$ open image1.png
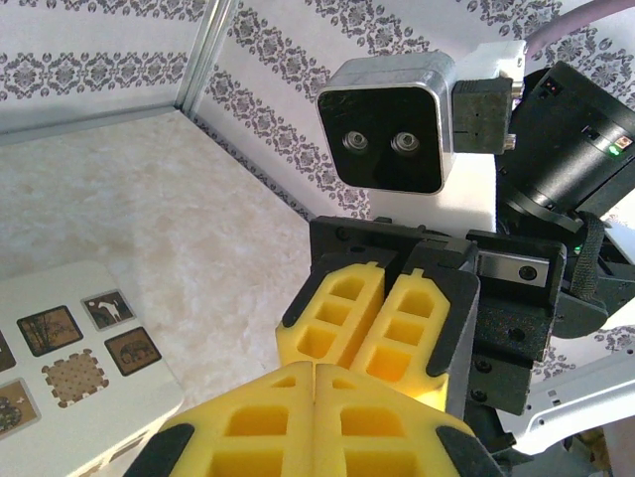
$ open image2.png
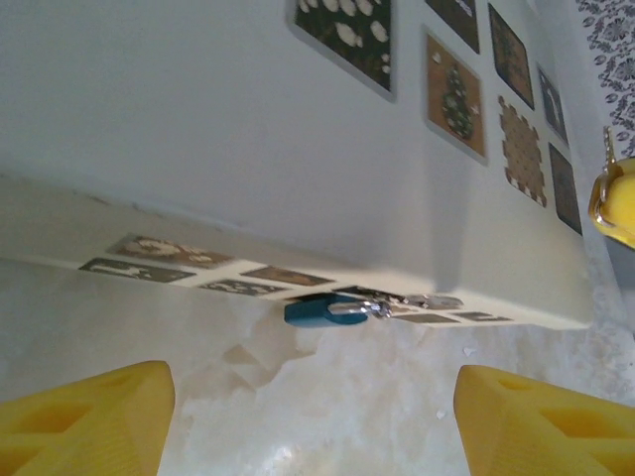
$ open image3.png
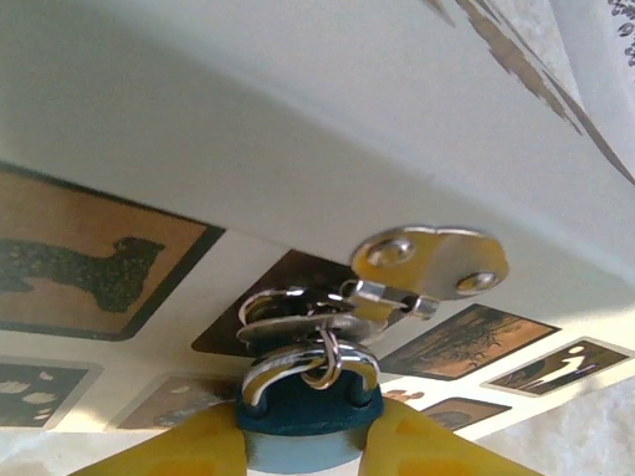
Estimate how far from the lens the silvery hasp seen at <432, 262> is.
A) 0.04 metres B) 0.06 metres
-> B
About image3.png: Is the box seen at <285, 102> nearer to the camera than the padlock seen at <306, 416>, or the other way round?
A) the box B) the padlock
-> A
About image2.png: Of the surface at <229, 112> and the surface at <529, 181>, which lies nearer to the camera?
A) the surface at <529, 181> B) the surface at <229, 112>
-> B
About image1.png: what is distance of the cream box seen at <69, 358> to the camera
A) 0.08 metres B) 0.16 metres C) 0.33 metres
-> C
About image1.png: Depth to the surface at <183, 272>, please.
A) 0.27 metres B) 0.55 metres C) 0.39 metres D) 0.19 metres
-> B
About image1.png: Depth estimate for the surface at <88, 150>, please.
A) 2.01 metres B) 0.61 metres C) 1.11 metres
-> B
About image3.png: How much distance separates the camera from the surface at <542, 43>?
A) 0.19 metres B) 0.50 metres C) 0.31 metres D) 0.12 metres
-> B
